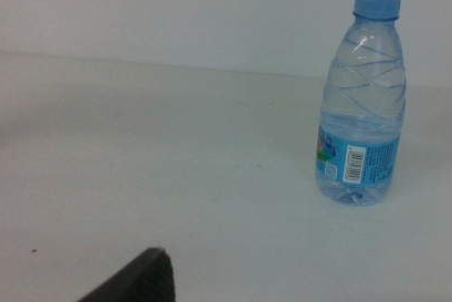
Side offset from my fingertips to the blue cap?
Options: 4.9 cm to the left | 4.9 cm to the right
4.9 cm to the right
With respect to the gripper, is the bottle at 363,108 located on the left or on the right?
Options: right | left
right
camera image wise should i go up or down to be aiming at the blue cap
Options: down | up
up
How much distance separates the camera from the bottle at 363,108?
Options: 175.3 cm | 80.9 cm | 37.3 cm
37.3 cm
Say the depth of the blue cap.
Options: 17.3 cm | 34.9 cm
34.9 cm
